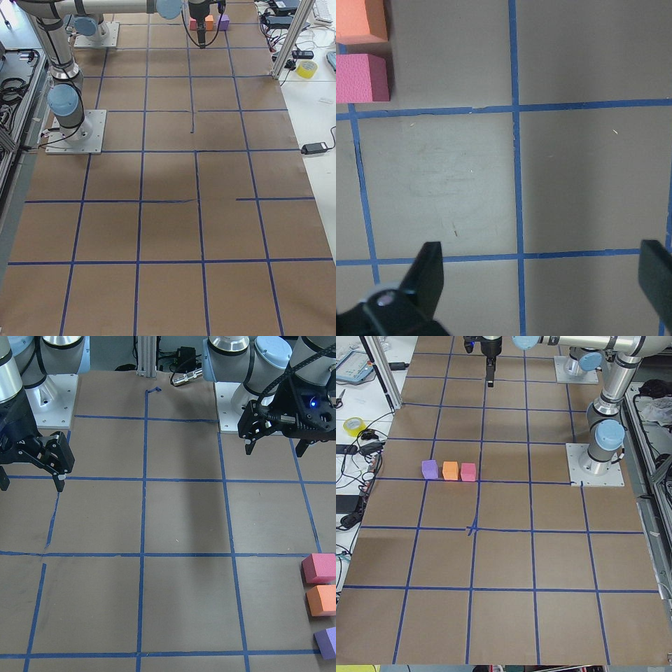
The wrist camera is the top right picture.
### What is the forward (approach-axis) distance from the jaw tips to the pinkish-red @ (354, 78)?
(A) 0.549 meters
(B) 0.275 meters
B

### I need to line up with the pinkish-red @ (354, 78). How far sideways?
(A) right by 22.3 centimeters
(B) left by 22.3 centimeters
B

